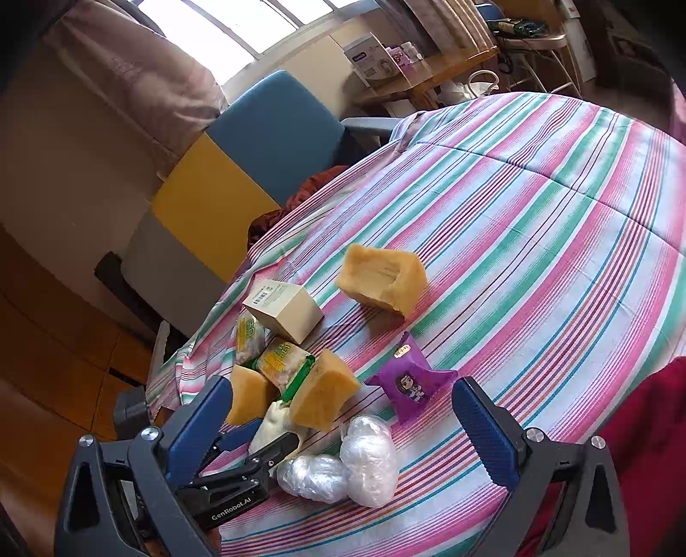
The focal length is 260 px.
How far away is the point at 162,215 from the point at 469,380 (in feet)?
3.642

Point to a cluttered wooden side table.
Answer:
(429, 77)

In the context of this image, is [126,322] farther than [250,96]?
Yes

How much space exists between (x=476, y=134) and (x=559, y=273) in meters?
0.298

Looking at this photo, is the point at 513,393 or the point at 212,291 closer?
the point at 513,393

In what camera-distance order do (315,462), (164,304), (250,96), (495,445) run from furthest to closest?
1. (164,304)
2. (250,96)
3. (315,462)
4. (495,445)

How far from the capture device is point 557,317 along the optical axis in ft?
0.497

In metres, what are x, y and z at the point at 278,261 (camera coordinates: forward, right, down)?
(0.461, -0.114, -0.069)

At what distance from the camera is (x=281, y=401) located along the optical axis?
245 millimetres

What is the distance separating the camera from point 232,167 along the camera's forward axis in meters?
0.795

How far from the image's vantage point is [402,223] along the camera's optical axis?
32.5 cm

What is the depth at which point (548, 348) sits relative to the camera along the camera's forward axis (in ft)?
0.480

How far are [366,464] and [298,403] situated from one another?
0.080 meters

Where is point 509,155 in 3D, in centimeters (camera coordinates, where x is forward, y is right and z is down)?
(26.3, 22.5, -19.5)

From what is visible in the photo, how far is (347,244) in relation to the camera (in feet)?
1.216

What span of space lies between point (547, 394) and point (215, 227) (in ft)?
3.366

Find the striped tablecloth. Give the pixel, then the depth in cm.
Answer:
(558, 214), 18.7 cm

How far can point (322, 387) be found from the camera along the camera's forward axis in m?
0.201

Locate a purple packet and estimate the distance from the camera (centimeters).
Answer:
(407,386), 17.9 centimeters

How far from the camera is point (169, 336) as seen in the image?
101.4cm
